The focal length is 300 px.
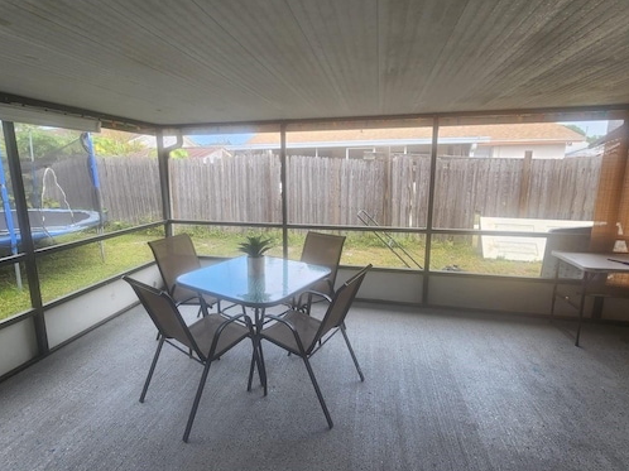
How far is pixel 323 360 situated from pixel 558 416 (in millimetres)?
1633

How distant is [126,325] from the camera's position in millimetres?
3249

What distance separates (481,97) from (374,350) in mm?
2445

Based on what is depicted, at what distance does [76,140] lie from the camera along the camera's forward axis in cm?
339

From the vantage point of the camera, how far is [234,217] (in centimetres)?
423

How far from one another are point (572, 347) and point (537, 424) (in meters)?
1.29

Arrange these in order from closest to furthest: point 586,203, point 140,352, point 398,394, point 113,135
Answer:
1. point 398,394
2. point 140,352
3. point 586,203
4. point 113,135

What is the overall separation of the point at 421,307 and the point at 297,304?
170cm

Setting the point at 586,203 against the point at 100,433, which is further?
the point at 586,203

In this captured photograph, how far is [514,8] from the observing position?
1.19 metres

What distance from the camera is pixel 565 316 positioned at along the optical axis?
11.3 feet

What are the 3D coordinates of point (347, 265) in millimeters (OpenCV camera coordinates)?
(410, 368, 3935)

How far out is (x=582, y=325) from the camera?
3340 millimetres

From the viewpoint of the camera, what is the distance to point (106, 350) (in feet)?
9.16

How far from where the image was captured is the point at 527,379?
2520 millimetres

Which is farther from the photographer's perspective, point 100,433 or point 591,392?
point 591,392

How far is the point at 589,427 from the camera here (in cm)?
209

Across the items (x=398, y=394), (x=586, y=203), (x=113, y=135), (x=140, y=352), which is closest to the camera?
(x=398, y=394)

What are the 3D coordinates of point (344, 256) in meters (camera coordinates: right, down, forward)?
(0.39, 0.28, 4.27)

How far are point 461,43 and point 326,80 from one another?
910 mm

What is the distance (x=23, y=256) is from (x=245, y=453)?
2.41m

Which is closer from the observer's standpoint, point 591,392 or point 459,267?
point 591,392

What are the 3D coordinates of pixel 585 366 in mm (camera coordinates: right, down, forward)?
(2226, 1069, 2698)
